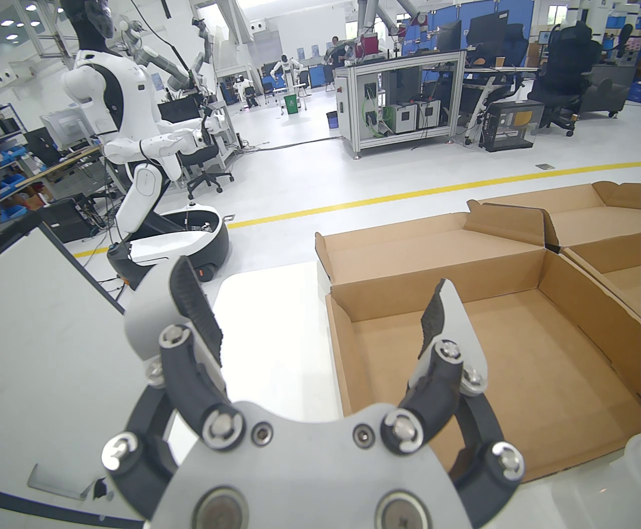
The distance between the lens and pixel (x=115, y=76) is 0.980 meters.
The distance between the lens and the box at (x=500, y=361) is 0.273 meters.
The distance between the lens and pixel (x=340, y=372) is 0.234 meters.
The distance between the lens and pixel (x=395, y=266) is 0.357 meters.
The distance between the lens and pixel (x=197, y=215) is 1.656 meters.
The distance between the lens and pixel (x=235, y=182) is 2.906 meters.
